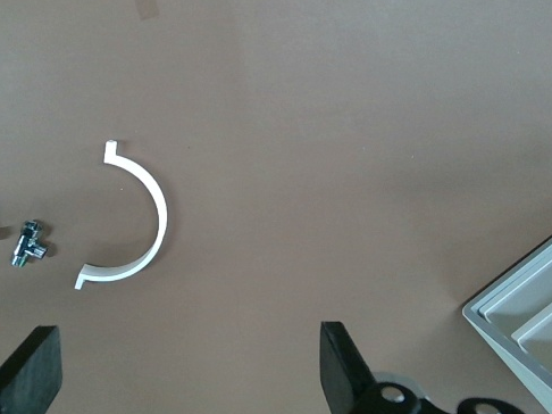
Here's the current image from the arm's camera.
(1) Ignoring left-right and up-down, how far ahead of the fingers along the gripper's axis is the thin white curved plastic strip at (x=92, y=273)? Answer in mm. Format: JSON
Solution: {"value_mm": 387}
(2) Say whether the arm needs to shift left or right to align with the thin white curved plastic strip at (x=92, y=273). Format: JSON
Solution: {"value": "left"}
